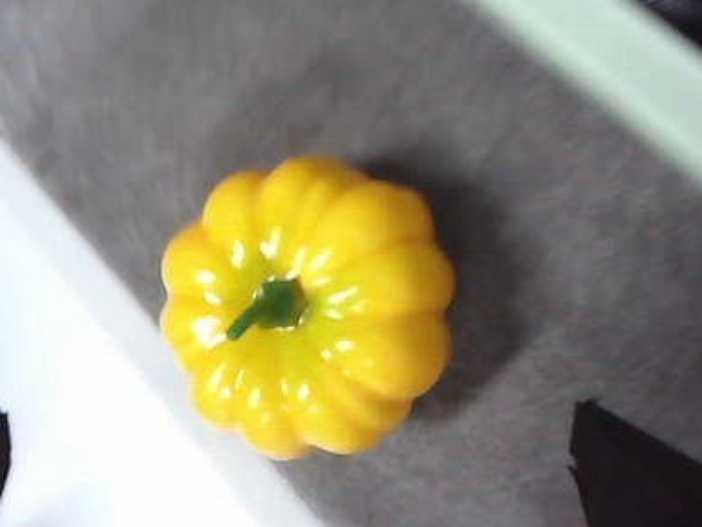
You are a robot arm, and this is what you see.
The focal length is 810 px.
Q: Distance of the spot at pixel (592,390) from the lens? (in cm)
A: 23.0 cm or so.
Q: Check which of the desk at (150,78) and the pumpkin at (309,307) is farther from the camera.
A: The desk is further away.
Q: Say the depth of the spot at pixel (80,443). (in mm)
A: Around 283 mm.
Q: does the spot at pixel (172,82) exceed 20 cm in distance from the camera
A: Yes
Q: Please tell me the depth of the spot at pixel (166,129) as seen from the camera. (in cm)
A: 27.9 cm or so.
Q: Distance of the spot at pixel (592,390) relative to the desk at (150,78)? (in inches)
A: roughly 7.0 in
